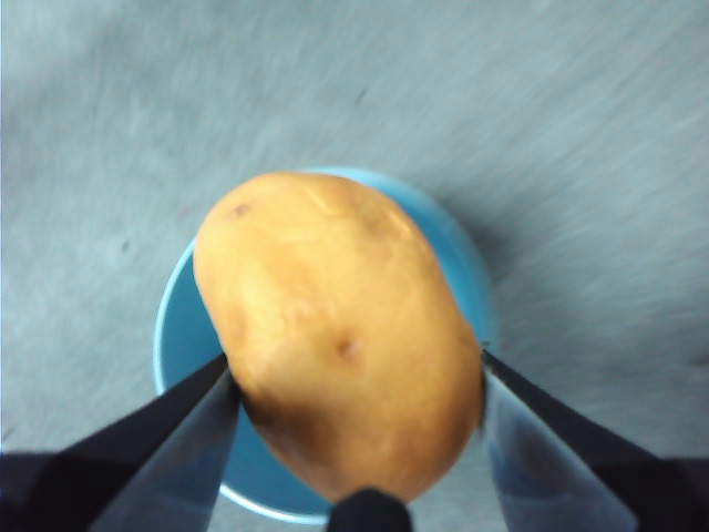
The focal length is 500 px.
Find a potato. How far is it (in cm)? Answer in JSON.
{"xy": [350, 346], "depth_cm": 9.7}
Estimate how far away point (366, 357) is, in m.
0.096
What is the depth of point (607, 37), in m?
0.232
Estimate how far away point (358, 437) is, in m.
0.095
